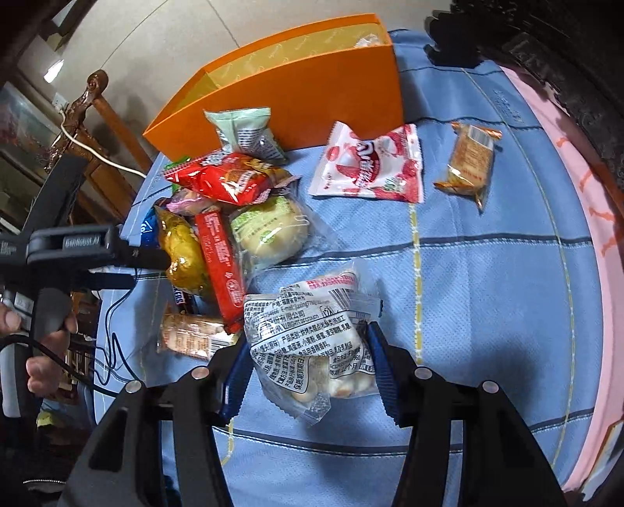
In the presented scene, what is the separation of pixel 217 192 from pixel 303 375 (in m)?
0.168

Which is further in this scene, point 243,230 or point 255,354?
point 243,230

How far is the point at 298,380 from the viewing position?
10.5 cm

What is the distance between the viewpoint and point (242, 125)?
20.2 centimetres

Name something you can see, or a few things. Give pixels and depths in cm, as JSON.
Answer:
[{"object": "orange box", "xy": [296, 94], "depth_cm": 19.3}, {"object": "round bun pack", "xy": [269, 230], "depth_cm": 19.2}, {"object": "orange wafer pack", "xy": [470, 156], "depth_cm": 16.9}, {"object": "strawberry-print bag", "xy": [371, 164], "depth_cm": 20.9}]

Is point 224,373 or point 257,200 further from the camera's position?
point 257,200

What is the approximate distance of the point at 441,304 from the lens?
16.3cm

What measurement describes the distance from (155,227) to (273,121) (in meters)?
0.202

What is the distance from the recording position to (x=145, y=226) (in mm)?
263

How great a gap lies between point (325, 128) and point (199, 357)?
0.265m

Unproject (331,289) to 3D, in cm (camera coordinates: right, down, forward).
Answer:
(1.0, 1.3, 12.5)

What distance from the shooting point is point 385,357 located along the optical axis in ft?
0.283

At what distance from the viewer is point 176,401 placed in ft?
0.186

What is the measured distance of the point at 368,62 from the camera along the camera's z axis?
0.487 ft

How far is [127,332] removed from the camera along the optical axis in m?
0.267

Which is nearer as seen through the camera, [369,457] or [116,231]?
[116,231]

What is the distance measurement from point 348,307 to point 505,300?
0.135m

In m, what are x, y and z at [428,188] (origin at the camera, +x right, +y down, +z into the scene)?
(0.107, -0.071, 0.197)
